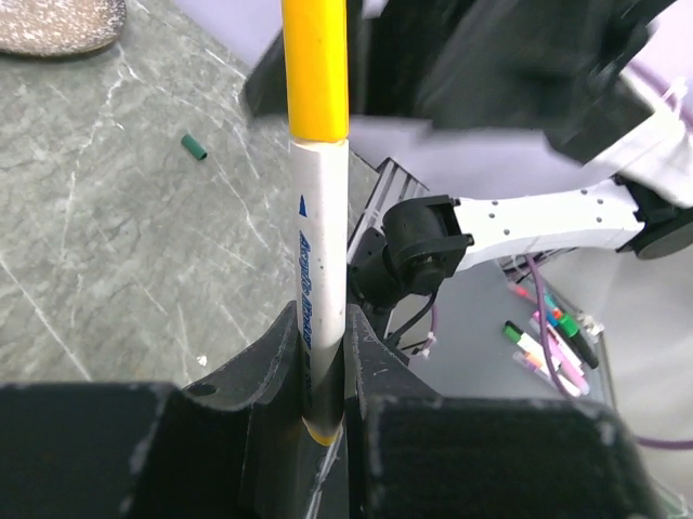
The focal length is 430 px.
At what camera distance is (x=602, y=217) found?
1.378 ft

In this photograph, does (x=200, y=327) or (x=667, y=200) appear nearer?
(x=200, y=327)

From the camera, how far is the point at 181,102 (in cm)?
50.8

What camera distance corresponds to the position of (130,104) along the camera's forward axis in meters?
0.461

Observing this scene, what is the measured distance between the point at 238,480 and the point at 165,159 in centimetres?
45.1

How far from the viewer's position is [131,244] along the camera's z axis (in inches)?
14.93

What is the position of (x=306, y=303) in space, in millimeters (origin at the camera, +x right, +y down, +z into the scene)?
(-9, 10, 102)

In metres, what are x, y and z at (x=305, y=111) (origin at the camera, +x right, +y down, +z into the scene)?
(-0.007, -0.028, 0.080)

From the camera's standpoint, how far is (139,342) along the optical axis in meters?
0.341

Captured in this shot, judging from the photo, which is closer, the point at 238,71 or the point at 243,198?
the point at 243,198

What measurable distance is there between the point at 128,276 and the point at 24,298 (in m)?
0.075

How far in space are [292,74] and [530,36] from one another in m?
0.091

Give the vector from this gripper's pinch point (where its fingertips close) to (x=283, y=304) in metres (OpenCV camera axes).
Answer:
(-0.059, 0.026, 0.293)

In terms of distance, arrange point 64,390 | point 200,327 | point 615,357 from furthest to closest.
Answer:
point 615,357 → point 200,327 → point 64,390

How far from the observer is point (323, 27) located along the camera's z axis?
0.073m

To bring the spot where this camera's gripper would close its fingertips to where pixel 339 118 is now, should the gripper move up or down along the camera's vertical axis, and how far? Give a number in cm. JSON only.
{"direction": "up", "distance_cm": 4.6}

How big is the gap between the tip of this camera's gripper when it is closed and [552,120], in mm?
105

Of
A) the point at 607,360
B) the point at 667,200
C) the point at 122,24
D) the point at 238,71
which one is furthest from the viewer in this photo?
the point at 607,360

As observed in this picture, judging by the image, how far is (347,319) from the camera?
123 mm

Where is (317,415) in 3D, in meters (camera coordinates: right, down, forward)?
(-0.007, 0.042, 0.116)

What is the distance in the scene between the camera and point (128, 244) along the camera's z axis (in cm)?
37.7

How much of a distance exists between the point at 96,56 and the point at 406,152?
45.7 cm

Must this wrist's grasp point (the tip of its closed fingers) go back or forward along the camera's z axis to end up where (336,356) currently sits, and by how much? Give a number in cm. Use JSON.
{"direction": "back", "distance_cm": 4.0}

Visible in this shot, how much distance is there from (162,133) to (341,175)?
44.7 centimetres

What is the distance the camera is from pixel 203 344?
371 millimetres

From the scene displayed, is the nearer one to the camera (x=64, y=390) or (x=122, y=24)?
(x=64, y=390)

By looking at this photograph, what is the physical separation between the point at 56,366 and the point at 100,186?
0.172 metres
